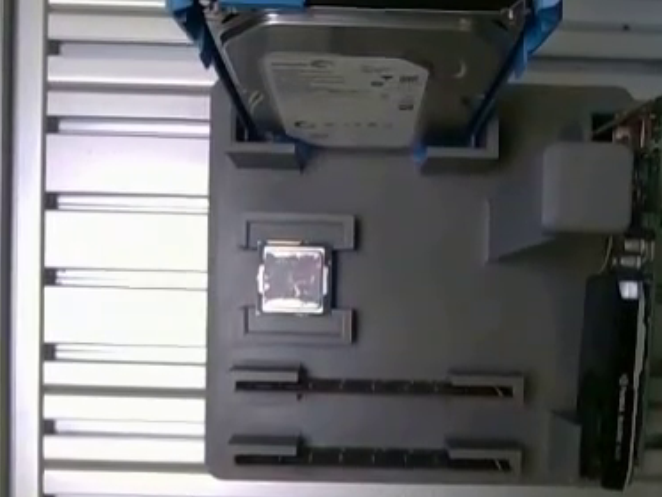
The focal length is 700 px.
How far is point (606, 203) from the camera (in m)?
0.223
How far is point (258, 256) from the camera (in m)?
0.349
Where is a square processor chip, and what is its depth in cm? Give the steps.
Pixel: (291, 268)
Endpoints: (258, 279), (329, 279)
Span in pixels = 329 - 258 = 71 px
Actual span ≈ 3.5 cm
Distance from the camera = focal length * actual span / span in pixels = 700 * 3.5 / 71 = 34.5 cm
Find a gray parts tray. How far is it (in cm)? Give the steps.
Pixel: (433, 370)
Endpoints: (408, 480), (414, 164)
Span in pixels = sqrt((414 - 408)^2 + (480 - 164)^2) = 316 px
Actual span ≈ 16.3 cm
Distance from the camera = focal length * actual span / span in pixels = 700 * 16.3 / 316 = 36.1 cm
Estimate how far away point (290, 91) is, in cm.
27.1
